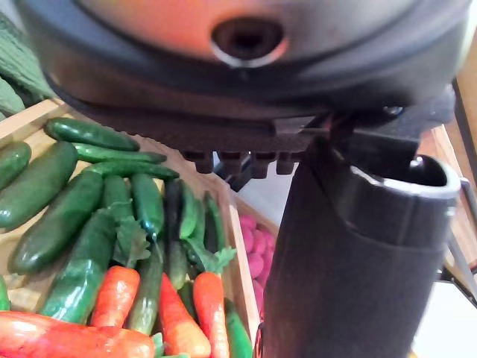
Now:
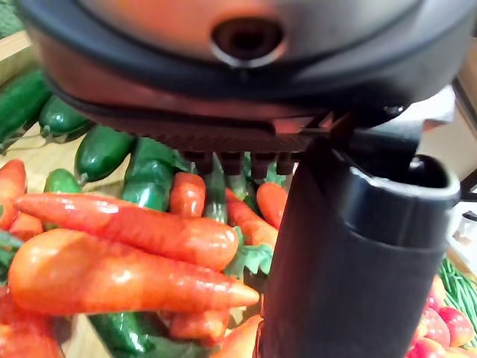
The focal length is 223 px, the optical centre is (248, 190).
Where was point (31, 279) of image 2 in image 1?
out of view
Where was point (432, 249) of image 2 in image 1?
on the gripper
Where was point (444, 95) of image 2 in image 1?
on the gripper
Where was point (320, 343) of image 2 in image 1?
on the gripper
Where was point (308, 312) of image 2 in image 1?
on the gripper
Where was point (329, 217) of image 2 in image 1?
on the gripper
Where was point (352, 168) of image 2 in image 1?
on the gripper
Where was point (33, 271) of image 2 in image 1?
out of view
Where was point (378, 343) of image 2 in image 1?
on the gripper
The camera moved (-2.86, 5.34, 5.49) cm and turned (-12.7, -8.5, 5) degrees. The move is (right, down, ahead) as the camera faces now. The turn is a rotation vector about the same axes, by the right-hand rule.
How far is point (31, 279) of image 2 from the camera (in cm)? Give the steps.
Match in image 1: out of view, so can't triangulate
Estimated depth ≈ 10.2 cm
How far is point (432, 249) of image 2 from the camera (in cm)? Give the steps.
Match in image 1: it moves with the camera, so can't triangulate
Estimated depth ≈ 5.0 cm
